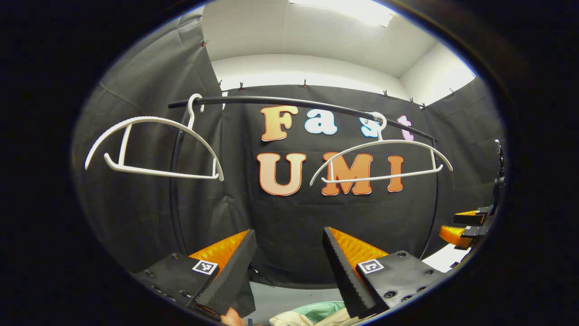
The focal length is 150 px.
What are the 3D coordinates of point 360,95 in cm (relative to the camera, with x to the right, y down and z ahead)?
(63.3, -69.6, 102.2)

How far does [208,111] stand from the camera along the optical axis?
78.6 cm

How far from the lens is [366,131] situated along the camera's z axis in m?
0.922

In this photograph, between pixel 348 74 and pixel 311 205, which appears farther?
pixel 348 74

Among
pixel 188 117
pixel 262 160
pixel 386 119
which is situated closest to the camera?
pixel 188 117

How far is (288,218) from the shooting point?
0.906 meters

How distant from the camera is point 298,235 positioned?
2.950ft

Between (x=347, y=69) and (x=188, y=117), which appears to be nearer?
(x=188, y=117)

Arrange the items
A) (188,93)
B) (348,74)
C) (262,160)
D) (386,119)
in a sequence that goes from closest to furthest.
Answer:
(386,119) < (188,93) < (262,160) < (348,74)

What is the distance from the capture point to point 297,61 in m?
1.737

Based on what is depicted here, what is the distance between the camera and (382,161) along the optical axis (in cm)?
88.1

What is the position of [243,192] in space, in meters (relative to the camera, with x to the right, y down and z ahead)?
(-0.325, 0.221, 0.990)

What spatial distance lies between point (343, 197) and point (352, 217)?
0.188 meters

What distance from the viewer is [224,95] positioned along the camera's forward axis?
3.716 feet

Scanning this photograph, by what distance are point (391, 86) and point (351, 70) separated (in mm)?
776

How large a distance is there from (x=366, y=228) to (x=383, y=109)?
111.4 cm

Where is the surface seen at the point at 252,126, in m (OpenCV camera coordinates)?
(-0.268, -0.324, 1.003)

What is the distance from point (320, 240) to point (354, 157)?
697mm

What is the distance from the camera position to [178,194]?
0.503 m

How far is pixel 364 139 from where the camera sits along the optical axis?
91.5 cm

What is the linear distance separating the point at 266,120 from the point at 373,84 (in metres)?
1.955

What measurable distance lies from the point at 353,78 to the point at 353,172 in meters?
1.866

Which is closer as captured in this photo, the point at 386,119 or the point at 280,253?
the point at 386,119
